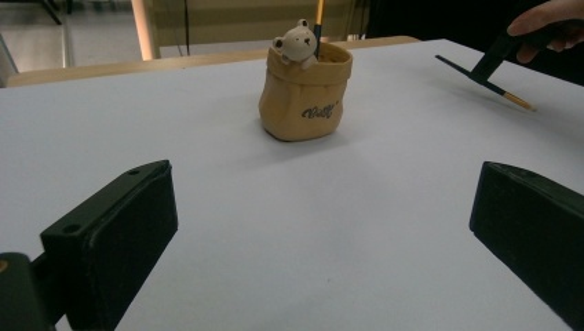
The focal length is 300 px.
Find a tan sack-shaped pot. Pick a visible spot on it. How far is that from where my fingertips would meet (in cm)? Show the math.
Where the fingertips would meet: pixel (318, 170), depth ~ 11.2 cm
Tan sack-shaped pot: pixel (300, 99), depth ~ 26.2 cm
Forward = object depth - fingertip depth = 26.2 - 11.2 = 15.0 cm
Right of the fingertips ~ -0.2 cm
Down from the fingertips ~ -5.9 cm
Straight-line distance = sqrt(forward**2 + right**2 + down**2) = sqrt(15.0**2 + (-0.2)**2 + (-5.9)**2) = 16.1 cm
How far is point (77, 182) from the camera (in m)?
0.220
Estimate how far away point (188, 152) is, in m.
0.262
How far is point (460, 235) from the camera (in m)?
0.218
